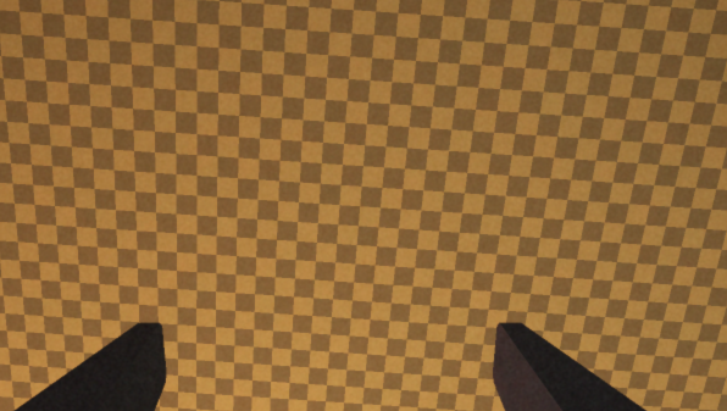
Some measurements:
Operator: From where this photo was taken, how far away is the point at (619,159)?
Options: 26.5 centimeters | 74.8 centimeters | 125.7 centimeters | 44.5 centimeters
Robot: 26.5 centimeters
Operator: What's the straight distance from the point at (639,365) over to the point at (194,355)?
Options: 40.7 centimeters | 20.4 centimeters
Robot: 20.4 centimeters
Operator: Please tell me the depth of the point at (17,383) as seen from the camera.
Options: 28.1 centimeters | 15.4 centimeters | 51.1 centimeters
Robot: 28.1 centimeters
